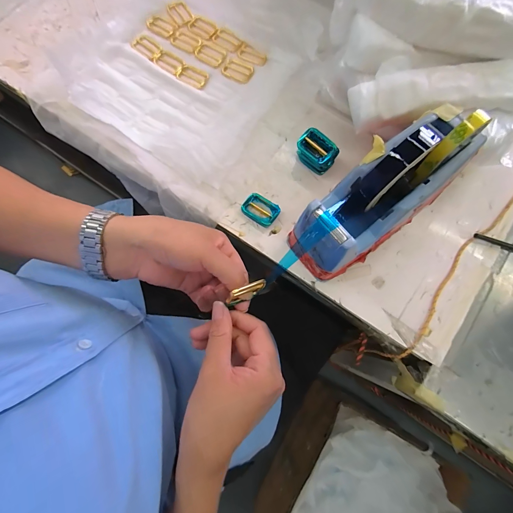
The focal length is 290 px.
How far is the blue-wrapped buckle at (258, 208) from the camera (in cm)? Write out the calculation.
Opposite edges: (244, 201), (275, 220)
Actual size ~ 4.6 cm
Apparent size = sqrt((275 - 244)**2 + (220 - 201)**2) = 36 px
Depth = focal length * actual size / apparent size = 290 * 4.6 / 36 = 37.1 cm
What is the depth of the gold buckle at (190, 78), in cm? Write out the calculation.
Opposite edges: (177, 70), (206, 84)
Actual size ~ 4.7 cm
Apparent size = sqrt((206 - 177)**2 + (84 - 70)**2) = 32 px
Depth = focal length * actual size / apparent size = 290 * 4.7 / 32 = 42.6 cm
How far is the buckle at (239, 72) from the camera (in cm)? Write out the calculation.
Opposite edges: (222, 66), (252, 76)
Actual size ~ 4.6 cm
Apparent size = sqrt((252 - 222)**2 + (76 - 66)**2) = 32 px
Depth = focal length * actual size / apparent size = 290 * 4.6 / 32 = 41.7 cm
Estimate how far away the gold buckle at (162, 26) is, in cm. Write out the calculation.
Opposite edges: (148, 20), (173, 34)
Actual size ~ 4.5 cm
Apparent size = sqrt((173 - 148)**2 + (34 - 20)**2) = 29 px
Depth = focal length * actual size / apparent size = 290 * 4.5 / 29 = 45.0 cm
